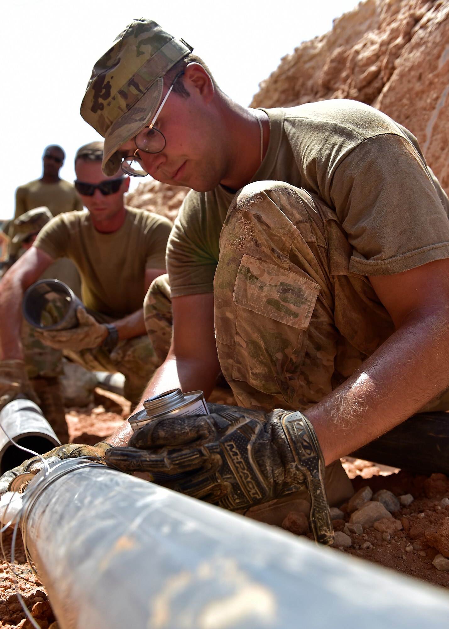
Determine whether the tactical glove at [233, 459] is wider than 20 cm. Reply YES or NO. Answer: NO
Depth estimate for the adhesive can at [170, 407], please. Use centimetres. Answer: I'd estimate 91.6 cm.
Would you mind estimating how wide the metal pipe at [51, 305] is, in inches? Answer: It's about 4.7 in across.
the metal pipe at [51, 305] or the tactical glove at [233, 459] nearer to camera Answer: It looks like the tactical glove is nearer.
